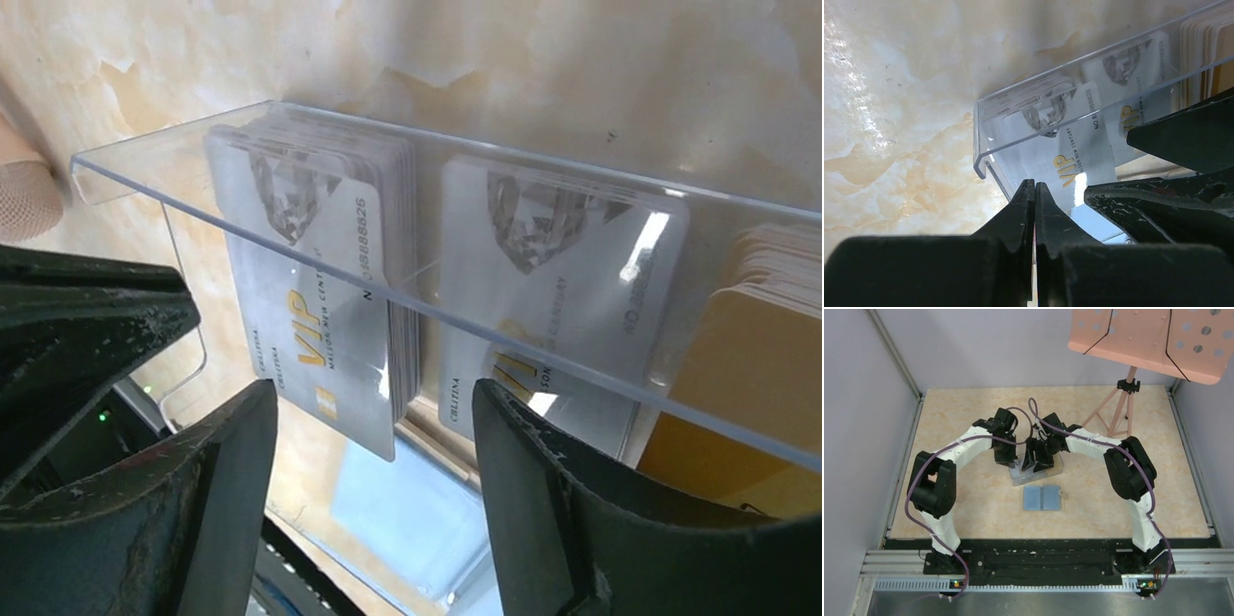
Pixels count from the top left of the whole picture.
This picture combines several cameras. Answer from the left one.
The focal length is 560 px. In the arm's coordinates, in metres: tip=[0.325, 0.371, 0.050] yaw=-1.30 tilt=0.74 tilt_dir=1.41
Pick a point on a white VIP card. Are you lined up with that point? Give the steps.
White VIP card: at (314, 319)
Going straight down, the gripper lands at: (381, 383)
Gap right in the picture ≈ -0.023 m
Gap up in the picture ≈ 0.012 m
Picture right, in the arm's axes = (cos(yaw), sin(yaw)) = (cos(-1.30), sin(-1.30)) = (0.267, -0.964)
Picture up, in the arm's axes = (-sin(yaw), cos(yaw)) = (0.964, 0.267)
Move = gap right · picture right + gap up · picture up = -0.023 · (0.267, -0.964) + 0.012 · (0.964, 0.267) = (0.005, 0.025) m
Target = tip + move = (0.325, 0.371) + (0.005, 0.025) = (0.330, 0.396) m
Length of the move = √(0.005² + 0.025²) = 0.025 m
Lined up (within 0.02 m)? 0.025 ≥ 0.02, so no
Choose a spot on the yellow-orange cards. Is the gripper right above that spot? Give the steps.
Yellow-orange cards: at (801, 347)
Going straight down, the gripper lands at: (381, 383)
Gap right in the picture ≈ 0.080 m
Gap up in the picture ≈ 0.056 m
Picture right, in the arm's axes = (cos(yaw), sin(yaw)) = (cos(-1.30), sin(-1.30)) = (0.267, -0.964)
Picture up, in the arm's axes = (-sin(yaw), cos(yaw)) = (0.964, 0.267)
Move = gap right · picture right + gap up · picture up = 0.080 · (0.267, -0.964) + 0.056 · (0.964, 0.267) = (0.075, -0.062) m
Target = tip + move = (0.325, 0.371) + (0.075, -0.062) = (0.400, 0.309) m
Length of the move = √(0.075² + (-0.062)²) = 0.097 m
Lined up (within 0.02 m)? 0.097 ≥ 0.02, so no
